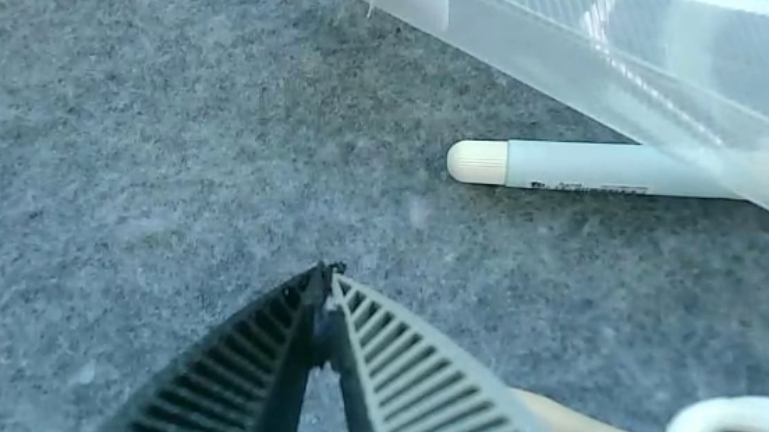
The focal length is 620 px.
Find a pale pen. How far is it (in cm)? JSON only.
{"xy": [569, 170], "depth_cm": 17.8}
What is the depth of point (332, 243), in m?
0.181
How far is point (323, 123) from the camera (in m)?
0.198
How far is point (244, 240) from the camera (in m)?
0.186
